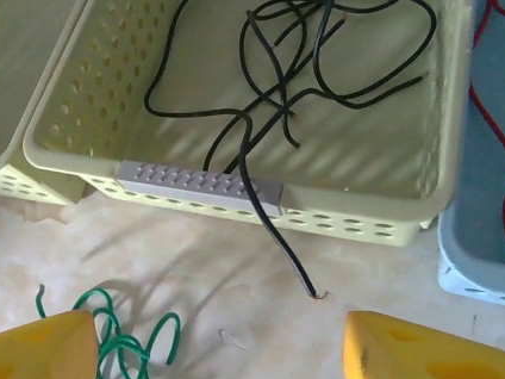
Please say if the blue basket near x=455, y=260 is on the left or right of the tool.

Easy: right.

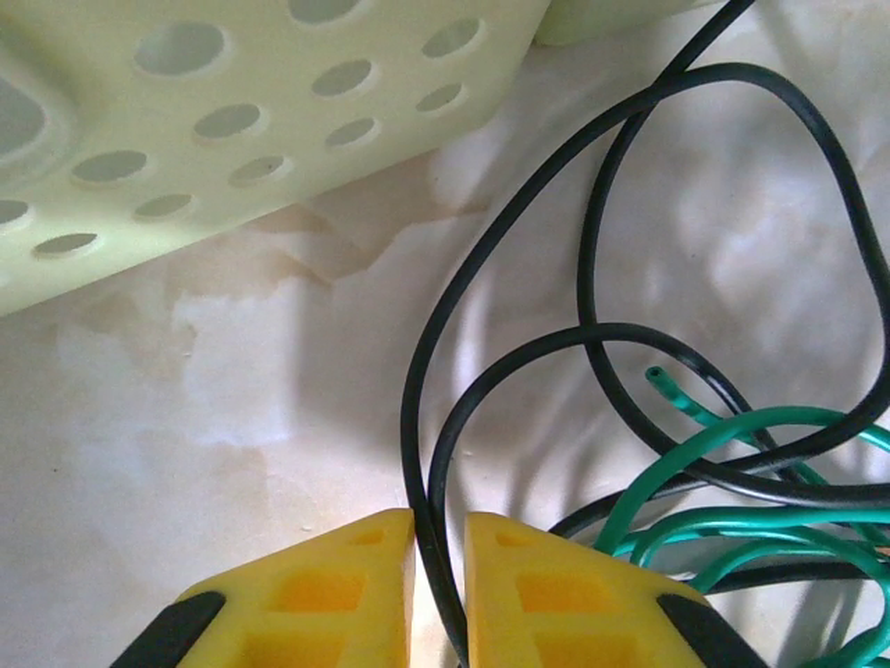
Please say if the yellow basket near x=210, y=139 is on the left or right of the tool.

Easy: left.

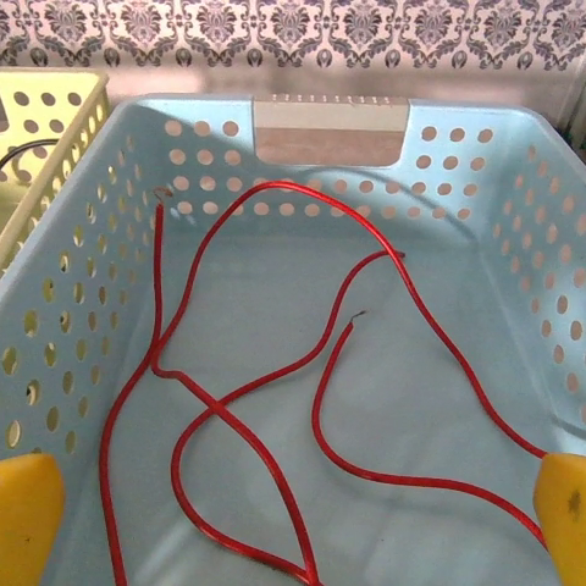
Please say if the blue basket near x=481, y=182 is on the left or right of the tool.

Easy: right.

